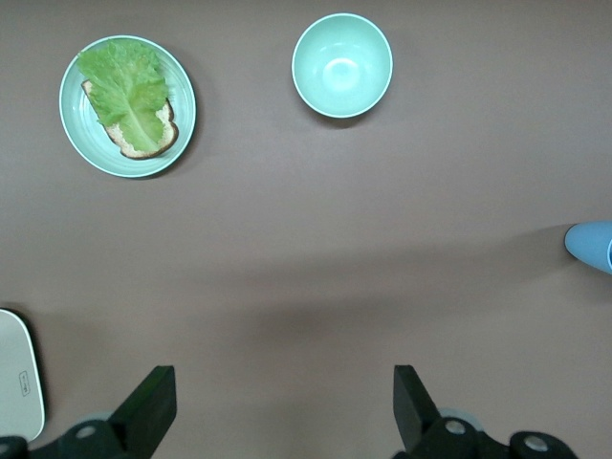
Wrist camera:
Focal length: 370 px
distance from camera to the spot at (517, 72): 539 millimeters
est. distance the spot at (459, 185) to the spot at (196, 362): 507 millimeters
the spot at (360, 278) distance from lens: 586 millimeters
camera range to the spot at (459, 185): 564 millimeters
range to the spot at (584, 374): 605 millimeters
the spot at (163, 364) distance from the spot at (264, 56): 513 millimeters
